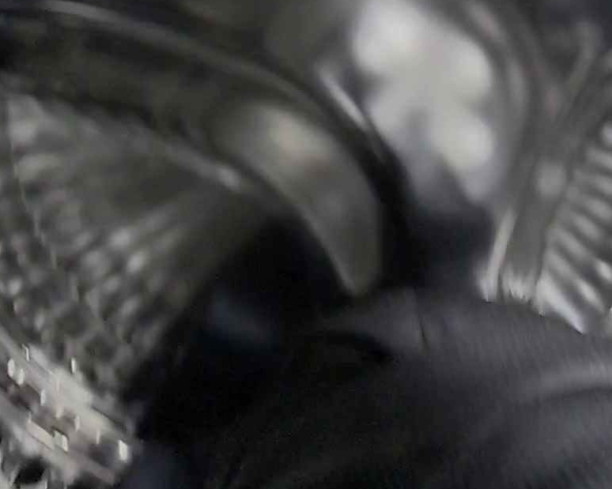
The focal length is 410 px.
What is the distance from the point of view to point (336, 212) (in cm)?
16.4

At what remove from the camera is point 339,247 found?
0.166m

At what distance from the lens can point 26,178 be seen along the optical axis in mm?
173

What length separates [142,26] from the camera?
14.7 centimetres

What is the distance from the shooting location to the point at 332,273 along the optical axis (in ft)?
0.557

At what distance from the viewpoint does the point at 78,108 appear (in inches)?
6.47

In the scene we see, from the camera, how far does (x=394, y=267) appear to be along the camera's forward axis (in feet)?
0.545

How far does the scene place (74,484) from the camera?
19.7 centimetres

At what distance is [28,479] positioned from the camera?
0.589 ft

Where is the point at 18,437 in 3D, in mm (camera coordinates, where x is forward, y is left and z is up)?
(189, 161, -92)
